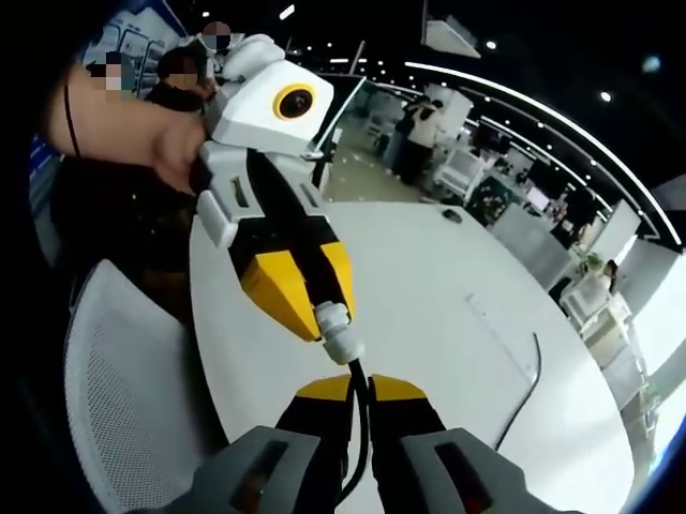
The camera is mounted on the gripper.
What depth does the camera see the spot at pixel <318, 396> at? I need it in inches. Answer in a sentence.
The spot at pixel <318, 396> sits 3.2 inches from the camera.

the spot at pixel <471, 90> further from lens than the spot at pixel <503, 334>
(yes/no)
yes

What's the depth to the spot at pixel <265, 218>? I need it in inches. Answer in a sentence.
The distance between the camera and the spot at pixel <265, 218> comes out to 4.1 inches.

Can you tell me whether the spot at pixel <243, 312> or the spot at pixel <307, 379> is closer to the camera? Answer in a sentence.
Looking at the spot at pixel <243, 312> and the spot at pixel <307, 379>, the camera sits closer to the spot at pixel <307, 379>.

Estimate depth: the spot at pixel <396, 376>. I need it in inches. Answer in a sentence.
The spot at pixel <396, 376> is at a depth of 12.9 inches.

